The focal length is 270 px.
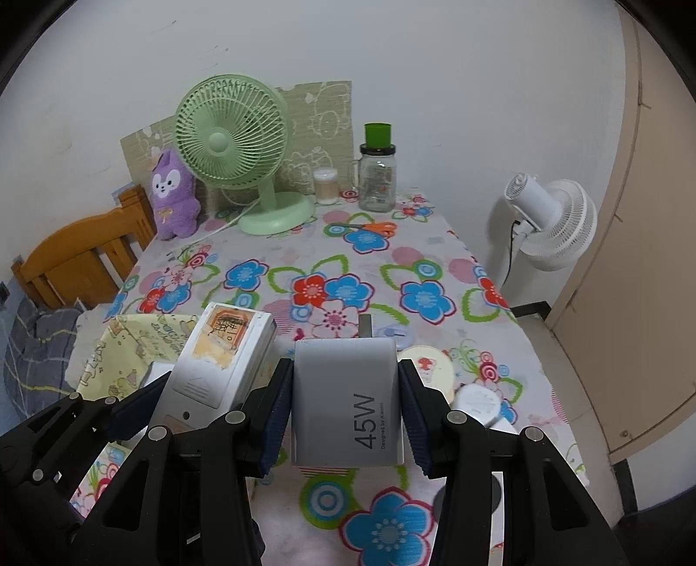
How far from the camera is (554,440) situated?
0.667 feet

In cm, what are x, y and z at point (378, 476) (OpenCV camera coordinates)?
(3.1, 16.9, 21.3)

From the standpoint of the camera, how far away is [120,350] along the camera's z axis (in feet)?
0.77

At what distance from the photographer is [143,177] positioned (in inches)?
20.09

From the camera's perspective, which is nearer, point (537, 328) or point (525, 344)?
point (525, 344)

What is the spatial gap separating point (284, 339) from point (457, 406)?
0.726ft

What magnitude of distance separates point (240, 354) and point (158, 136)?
0.67m

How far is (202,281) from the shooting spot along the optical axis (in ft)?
1.40

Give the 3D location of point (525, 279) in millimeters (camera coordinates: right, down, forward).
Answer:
(821, -84, 1024)

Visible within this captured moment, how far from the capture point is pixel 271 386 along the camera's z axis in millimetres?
96

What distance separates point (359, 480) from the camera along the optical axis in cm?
21.1

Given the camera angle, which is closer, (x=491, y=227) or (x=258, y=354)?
(x=258, y=354)

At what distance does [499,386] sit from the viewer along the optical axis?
0.27 meters

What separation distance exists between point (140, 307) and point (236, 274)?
0.676ft

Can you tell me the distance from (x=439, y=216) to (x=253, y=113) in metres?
0.42

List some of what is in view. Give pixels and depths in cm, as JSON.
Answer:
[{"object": "flower-patterned tablecloth", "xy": [348, 261], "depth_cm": 43.7}]

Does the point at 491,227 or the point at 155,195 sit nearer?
the point at 155,195

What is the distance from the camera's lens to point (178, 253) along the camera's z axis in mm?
500
